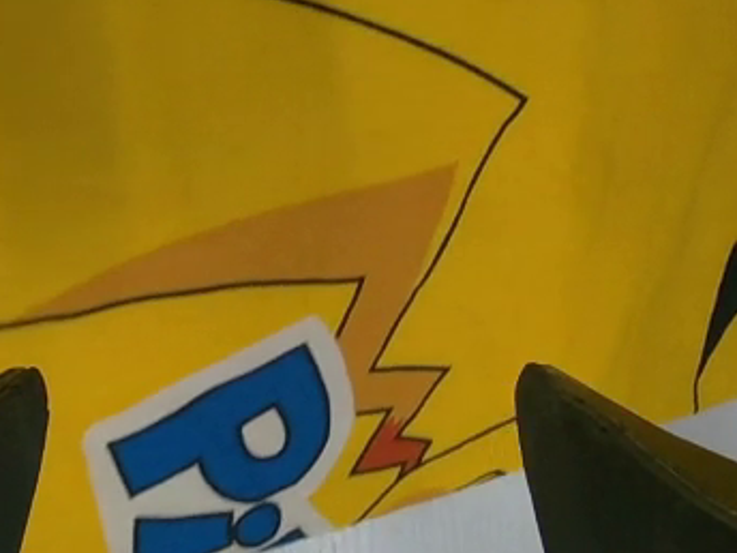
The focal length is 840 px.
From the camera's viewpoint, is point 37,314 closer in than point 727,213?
Yes.
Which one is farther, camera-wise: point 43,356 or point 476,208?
point 476,208
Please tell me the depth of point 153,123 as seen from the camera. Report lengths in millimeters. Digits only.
188
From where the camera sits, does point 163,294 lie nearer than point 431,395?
Yes.
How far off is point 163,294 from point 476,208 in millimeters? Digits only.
94
